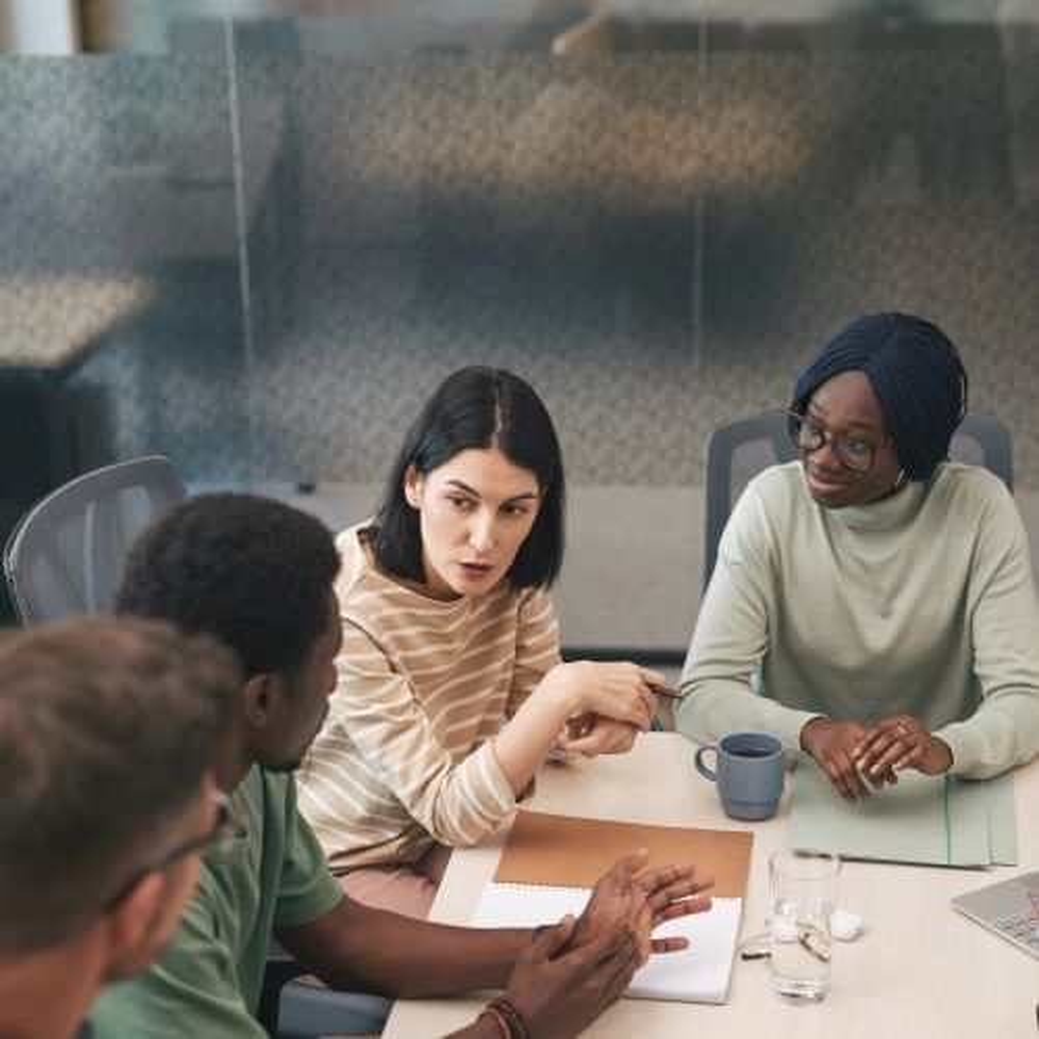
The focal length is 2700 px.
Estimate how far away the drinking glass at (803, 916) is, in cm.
231.4
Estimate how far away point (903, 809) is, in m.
2.548
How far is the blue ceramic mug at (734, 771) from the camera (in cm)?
255.1
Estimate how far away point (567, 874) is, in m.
2.449
